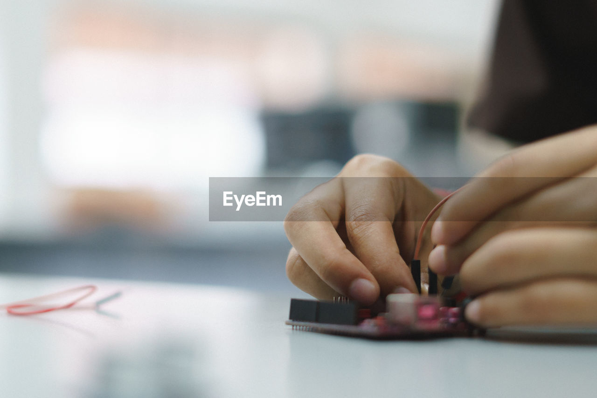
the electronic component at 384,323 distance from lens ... 0.26 meters
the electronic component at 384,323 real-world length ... 0.07 meters
